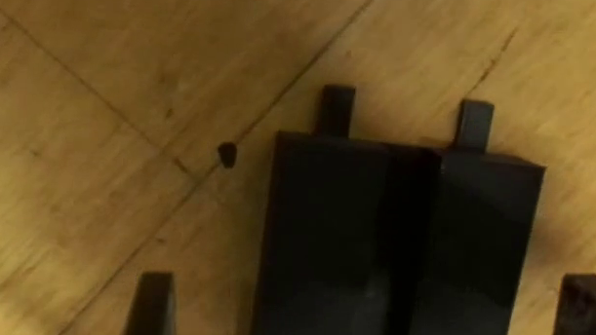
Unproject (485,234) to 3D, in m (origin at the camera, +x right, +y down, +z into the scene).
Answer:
(0.046, 0.017, 0.180)

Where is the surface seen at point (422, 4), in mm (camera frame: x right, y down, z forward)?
(30, -40, 180)

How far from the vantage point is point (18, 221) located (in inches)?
6.96

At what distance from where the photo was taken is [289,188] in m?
0.172

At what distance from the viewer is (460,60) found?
0.185 meters

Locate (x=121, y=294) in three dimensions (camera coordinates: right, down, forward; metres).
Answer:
(-0.047, 0.034, 0.185)

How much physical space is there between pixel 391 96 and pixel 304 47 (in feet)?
0.084

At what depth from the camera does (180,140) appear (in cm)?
17.9

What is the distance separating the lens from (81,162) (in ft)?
0.578

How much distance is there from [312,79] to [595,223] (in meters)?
0.087

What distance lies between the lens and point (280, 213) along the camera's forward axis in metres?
0.173

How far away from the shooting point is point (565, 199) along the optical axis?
7.74 inches

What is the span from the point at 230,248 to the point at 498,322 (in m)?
0.071

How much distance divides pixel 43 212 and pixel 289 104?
6.8cm

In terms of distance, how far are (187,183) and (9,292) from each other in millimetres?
55

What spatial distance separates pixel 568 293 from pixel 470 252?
2.7 centimetres

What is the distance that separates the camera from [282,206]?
0.173 m

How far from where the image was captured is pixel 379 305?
190mm
